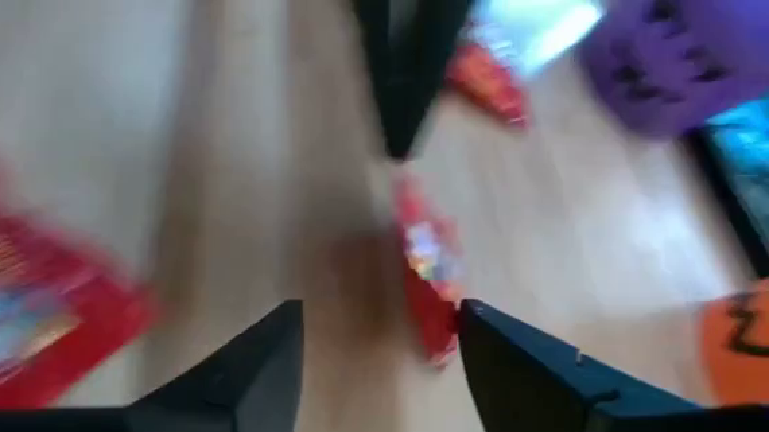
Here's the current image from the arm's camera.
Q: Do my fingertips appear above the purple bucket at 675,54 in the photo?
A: No.
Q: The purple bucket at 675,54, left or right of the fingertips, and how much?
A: 20.5 centimetres to the right.
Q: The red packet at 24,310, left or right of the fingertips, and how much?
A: 9.0 centimetres to the left.
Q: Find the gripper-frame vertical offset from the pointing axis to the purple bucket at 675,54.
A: 7.1 centimetres up.
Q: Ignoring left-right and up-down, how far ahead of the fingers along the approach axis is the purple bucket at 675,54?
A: 21.5 centimetres.
